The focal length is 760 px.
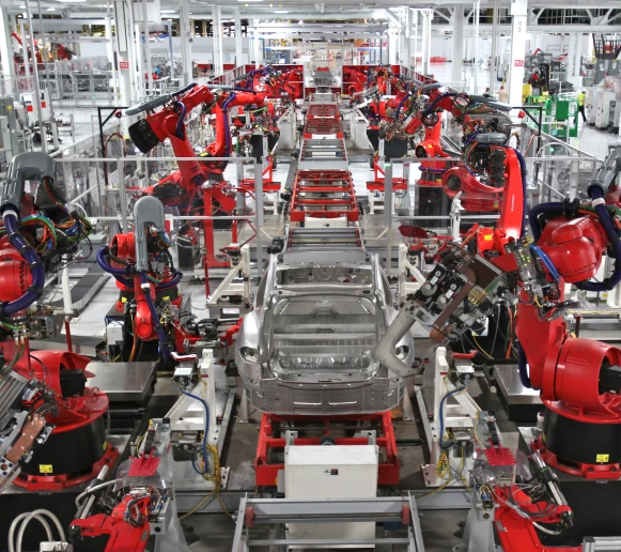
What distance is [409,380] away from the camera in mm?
7373

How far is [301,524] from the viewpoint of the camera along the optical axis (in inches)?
200

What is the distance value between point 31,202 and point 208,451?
2.24 meters

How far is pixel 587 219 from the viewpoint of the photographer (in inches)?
202

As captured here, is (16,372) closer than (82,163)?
Yes

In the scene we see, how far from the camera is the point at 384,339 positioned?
4625mm

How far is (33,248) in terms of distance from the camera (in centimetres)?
499

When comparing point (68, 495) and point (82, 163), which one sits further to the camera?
point (82, 163)

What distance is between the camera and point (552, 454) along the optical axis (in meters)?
5.44

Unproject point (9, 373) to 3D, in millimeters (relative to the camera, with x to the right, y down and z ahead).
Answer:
(-1866, 605, 4702)

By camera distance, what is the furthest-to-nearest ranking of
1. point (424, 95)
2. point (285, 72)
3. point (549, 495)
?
point (285, 72)
point (424, 95)
point (549, 495)

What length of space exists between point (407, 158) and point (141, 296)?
12.9 ft

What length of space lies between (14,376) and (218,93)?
7.57 meters

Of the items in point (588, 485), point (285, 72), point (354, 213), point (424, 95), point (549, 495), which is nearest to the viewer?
point (549, 495)

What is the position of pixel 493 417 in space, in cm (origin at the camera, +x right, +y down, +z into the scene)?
(116, 90, 484)

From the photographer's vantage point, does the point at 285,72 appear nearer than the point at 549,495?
No

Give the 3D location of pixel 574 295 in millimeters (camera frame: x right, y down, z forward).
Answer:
(2909, 218, 8441)

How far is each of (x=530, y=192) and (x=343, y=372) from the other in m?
6.59

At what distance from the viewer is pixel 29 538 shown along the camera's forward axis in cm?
523

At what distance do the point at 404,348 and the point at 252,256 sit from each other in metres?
5.79

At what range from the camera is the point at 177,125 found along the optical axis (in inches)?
388

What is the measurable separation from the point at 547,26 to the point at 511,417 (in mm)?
23036

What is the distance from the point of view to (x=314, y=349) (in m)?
6.20
